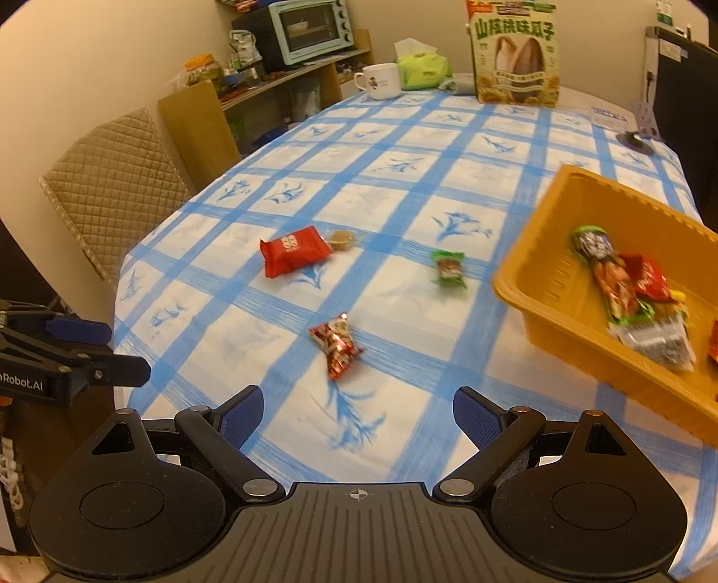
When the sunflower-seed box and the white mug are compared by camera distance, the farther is the white mug.
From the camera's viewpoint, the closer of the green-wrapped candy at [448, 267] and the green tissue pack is the green-wrapped candy.
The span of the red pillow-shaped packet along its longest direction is 65 mm.
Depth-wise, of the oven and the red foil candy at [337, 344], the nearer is the red foil candy.
